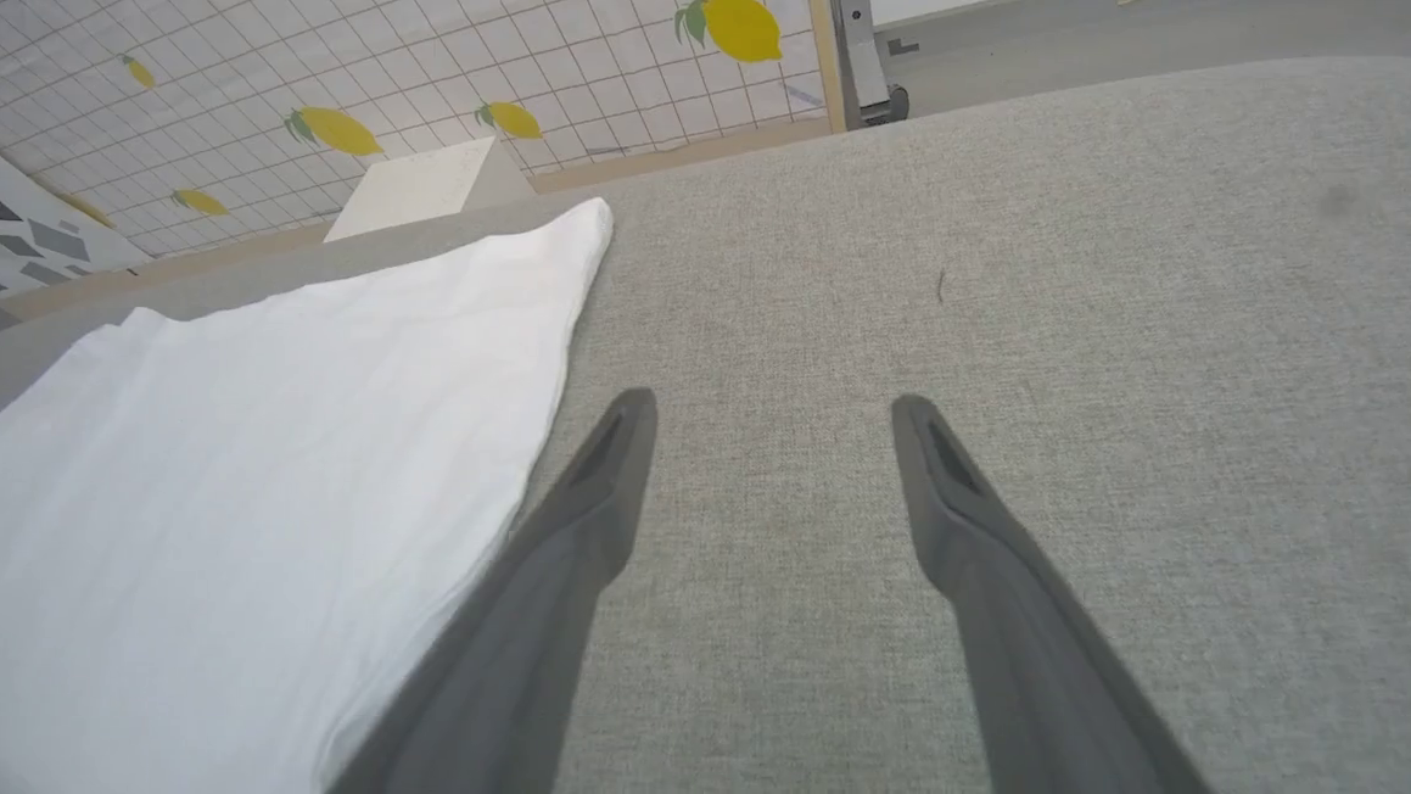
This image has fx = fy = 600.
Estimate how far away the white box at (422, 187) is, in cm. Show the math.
Real size ≈ 25.1 cm
Endpoints: (345, 206), (516, 165)
Apparent size = √((516 − 345)² + (206 − 165)²) = 176 px
Distance from the camera = focal length × real size / apparent size = 600 × 25.1 / 176 = 85.6 cm
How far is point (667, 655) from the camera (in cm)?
16.0
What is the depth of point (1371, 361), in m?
0.16
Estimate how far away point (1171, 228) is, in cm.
20.7
